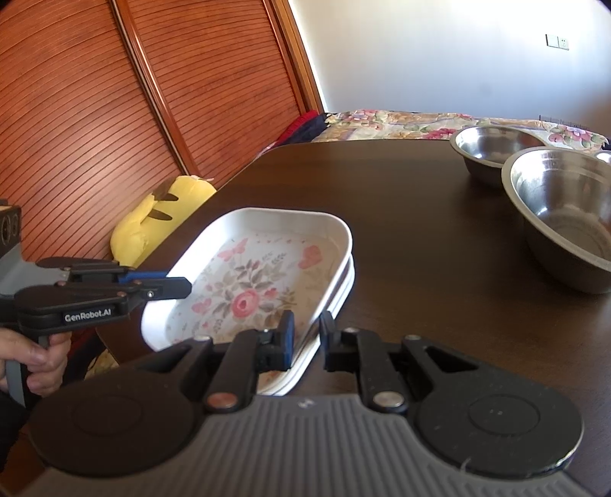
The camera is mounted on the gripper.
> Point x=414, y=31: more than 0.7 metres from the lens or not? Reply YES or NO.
YES
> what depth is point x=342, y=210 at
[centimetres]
That's 31.1 centimetres.
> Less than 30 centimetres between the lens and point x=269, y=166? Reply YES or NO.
NO
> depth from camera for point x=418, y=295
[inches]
7.9 inches.
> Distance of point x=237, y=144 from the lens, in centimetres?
It's roughly 102.2 centimetres from the lens.
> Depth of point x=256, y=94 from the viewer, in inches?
It's about 40.6 inches away.
